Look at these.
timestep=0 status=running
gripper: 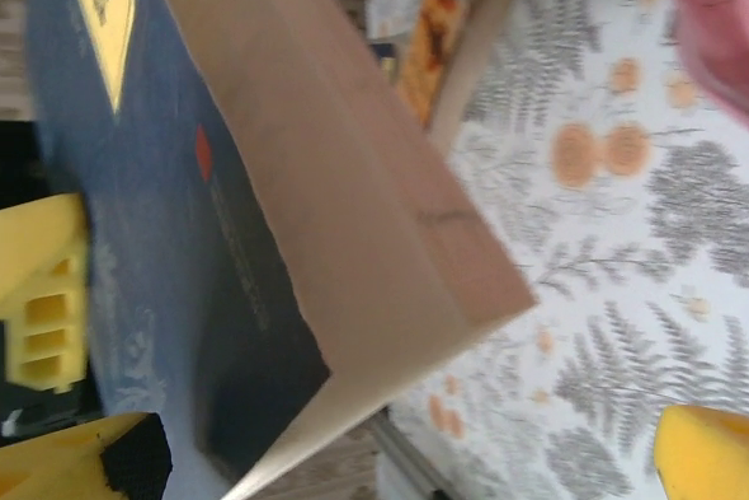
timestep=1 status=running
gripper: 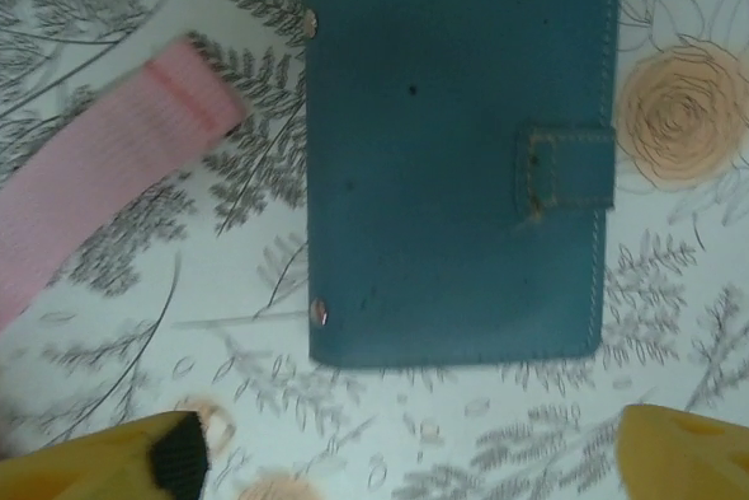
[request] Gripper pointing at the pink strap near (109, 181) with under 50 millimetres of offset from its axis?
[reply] No.
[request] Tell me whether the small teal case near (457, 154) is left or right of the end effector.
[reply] Right.
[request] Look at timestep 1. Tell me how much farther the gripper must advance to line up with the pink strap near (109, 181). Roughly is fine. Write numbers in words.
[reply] Sixty-one millimetres.
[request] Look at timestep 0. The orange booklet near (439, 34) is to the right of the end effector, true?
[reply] Yes.
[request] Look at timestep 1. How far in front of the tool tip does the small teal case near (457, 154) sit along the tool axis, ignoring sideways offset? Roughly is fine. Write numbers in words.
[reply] Fifty-one millimetres.
